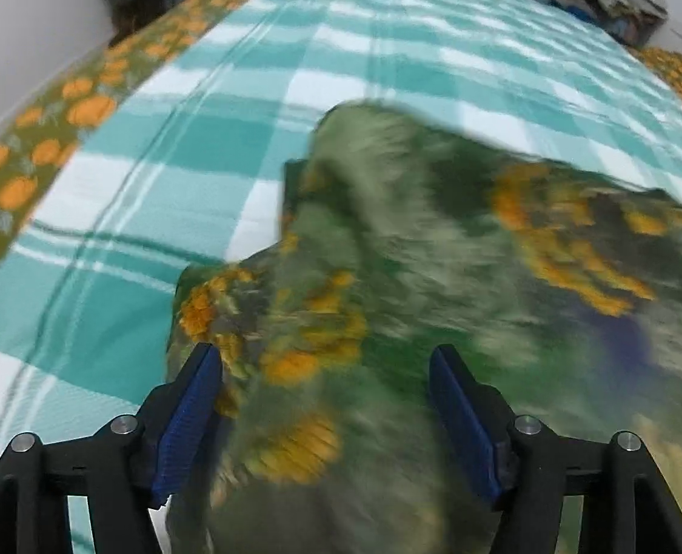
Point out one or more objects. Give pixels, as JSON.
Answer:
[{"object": "large green garment", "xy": [447, 276]}]

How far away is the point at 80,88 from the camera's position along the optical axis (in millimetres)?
280

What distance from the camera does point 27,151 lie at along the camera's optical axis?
222 millimetres

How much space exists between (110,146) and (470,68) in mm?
421

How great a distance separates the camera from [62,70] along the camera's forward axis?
4.138 feet

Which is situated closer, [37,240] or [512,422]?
[512,422]

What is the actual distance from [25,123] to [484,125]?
45.2cm

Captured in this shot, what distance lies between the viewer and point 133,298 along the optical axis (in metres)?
0.178

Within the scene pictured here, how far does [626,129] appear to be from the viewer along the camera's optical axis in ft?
1.312

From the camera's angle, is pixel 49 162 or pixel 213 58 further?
pixel 213 58

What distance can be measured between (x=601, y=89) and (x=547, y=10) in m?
0.805

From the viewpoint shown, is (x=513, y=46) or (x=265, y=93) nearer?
(x=265, y=93)

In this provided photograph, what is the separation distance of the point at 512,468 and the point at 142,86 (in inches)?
15.83

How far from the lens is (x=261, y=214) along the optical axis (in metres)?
0.222

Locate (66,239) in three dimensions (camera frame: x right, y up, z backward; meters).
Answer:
(-0.175, 0.021, -0.190)

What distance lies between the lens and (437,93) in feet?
1.124

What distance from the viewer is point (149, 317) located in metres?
0.174

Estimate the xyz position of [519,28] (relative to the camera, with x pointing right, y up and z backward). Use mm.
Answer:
(412, 544, -626)
